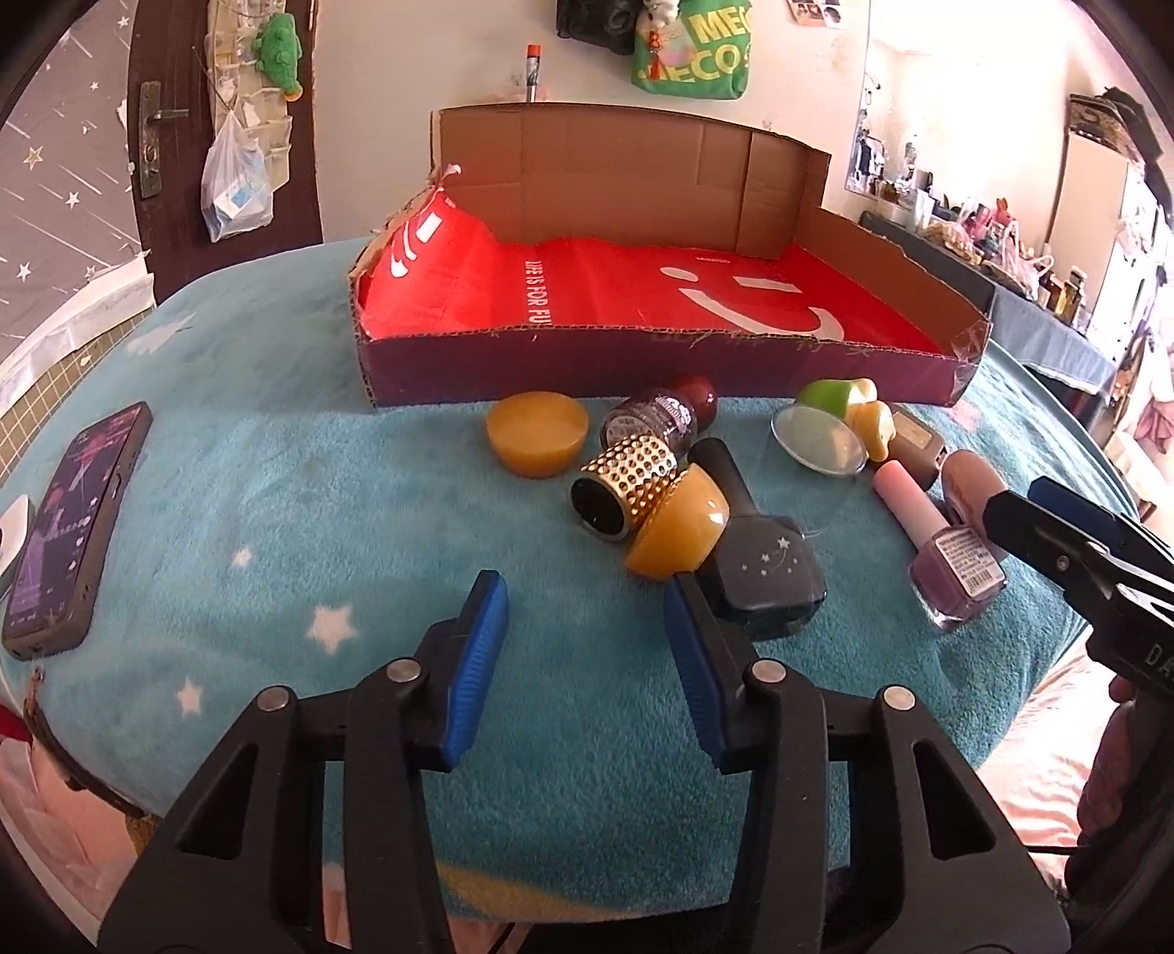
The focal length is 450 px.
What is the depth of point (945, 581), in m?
0.119
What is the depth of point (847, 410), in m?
0.160
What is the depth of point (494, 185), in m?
0.336
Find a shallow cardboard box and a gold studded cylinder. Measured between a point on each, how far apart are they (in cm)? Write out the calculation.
Shallow cardboard box: at (544, 170), depth ≈ 33.3 cm
Gold studded cylinder: at (621, 485), depth ≈ 13.3 cm
Gap in the image plane ≈ 26.9 cm
Depth gap = 33.3 - 13.3 = 20.0 cm
Distance = sqrt(gap in the image plane^2 + depth gap^2) = sqrt(26.9^2 + 20.0^2) = 33.5 cm
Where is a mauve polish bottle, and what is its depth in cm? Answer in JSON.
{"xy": [955, 574], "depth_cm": 11.6}
